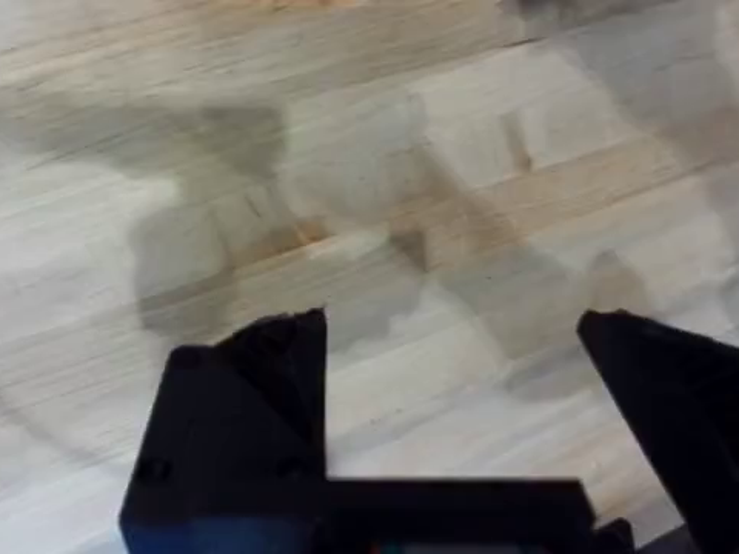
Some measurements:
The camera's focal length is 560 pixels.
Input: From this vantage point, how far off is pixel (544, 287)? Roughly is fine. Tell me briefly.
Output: It's roughly 18 inches from the lens.
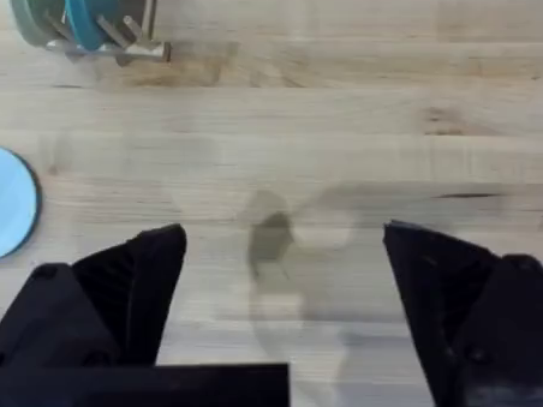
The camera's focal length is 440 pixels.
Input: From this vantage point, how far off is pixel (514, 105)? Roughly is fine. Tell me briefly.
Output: It's roughly 16 inches from the lens.
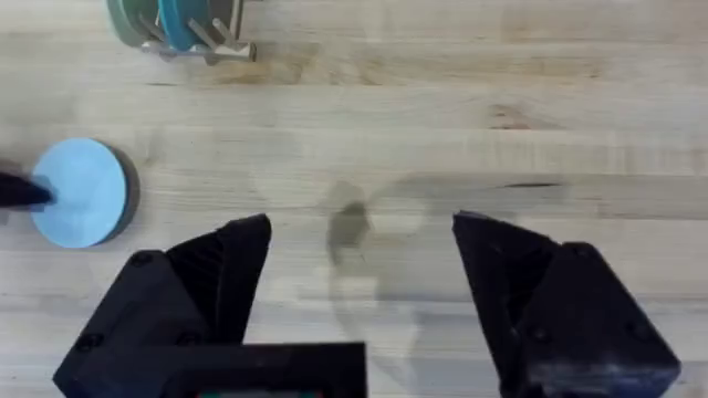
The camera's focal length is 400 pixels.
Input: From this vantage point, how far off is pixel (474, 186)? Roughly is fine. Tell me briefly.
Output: It's roughly 17 inches from the lens.
